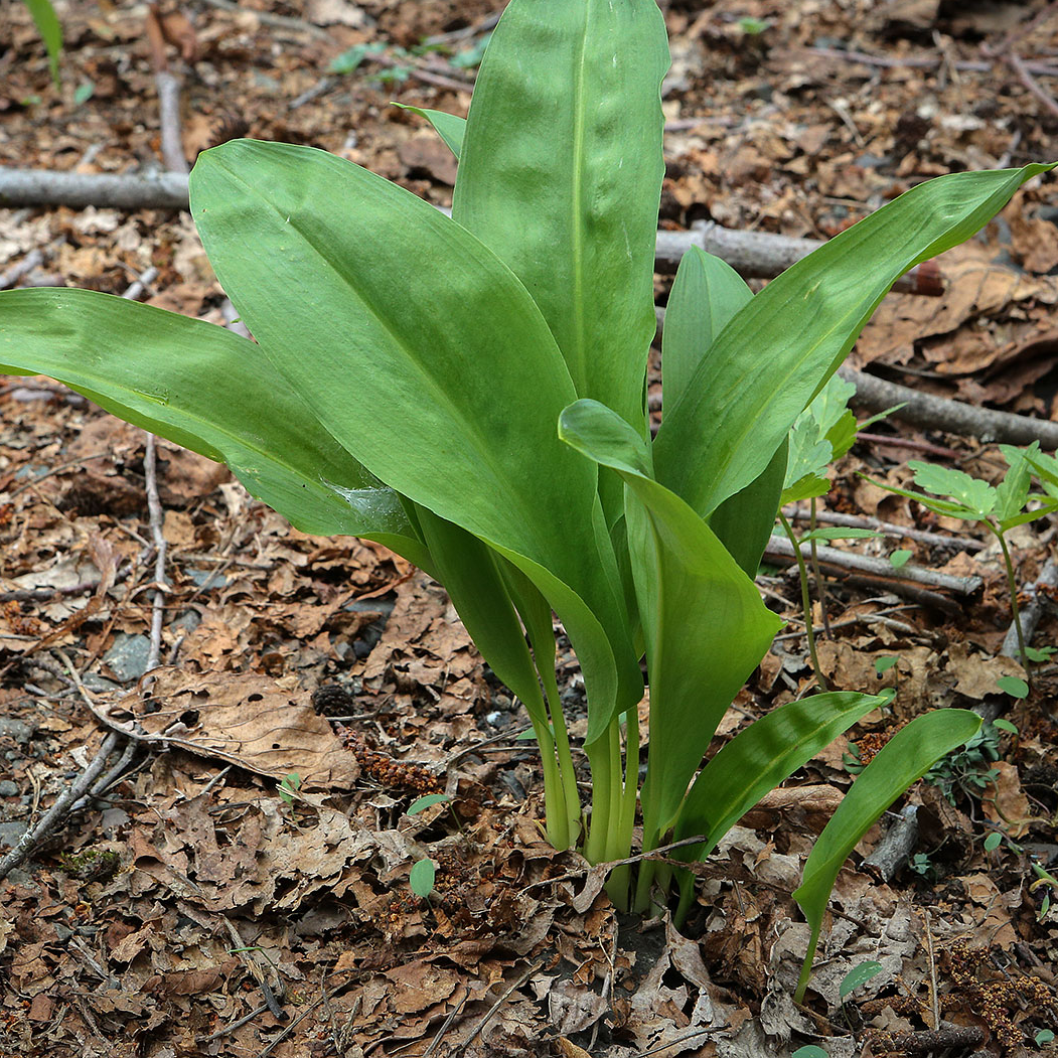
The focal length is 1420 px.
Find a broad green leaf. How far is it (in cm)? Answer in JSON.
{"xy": [422, 368], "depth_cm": 37.9}
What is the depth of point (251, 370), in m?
0.41
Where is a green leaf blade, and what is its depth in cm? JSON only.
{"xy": [166, 393], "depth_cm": 39.0}
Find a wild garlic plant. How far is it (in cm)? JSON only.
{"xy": [527, 408], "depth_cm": 38.3}
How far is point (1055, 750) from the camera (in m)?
0.48
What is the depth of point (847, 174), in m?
0.76
